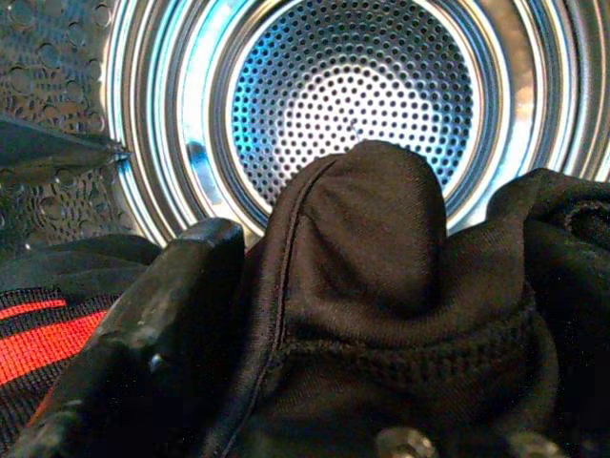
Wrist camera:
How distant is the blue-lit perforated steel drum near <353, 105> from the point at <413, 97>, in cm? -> 7.7 centimetres
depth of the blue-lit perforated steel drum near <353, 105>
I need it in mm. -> 508 millimetres
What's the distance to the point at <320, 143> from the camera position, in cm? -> 51.9 centimetres
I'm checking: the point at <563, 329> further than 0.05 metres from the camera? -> yes
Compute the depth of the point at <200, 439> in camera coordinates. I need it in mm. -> 67 millimetres
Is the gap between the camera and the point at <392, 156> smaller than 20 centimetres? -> yes
